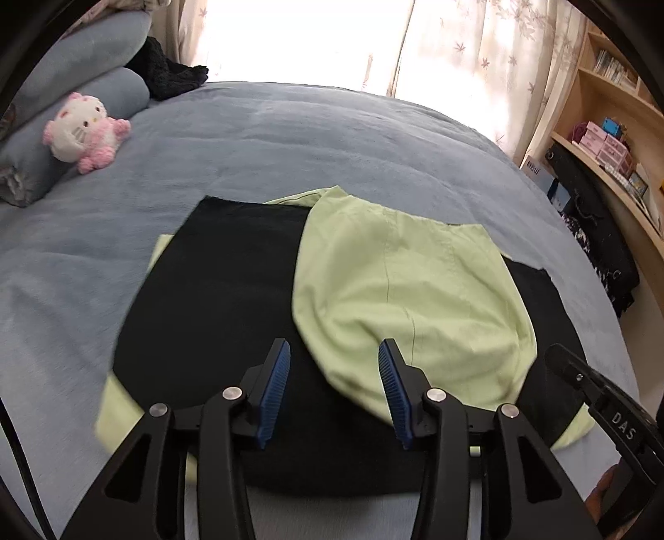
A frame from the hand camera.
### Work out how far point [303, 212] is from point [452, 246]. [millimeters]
184 millimeters

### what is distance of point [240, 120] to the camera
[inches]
19.4 inches

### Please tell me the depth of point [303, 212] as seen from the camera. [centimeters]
28.2 centimeters

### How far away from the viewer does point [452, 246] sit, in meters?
0.284 meters

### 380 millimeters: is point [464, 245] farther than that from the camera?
no

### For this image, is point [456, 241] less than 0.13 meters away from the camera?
no

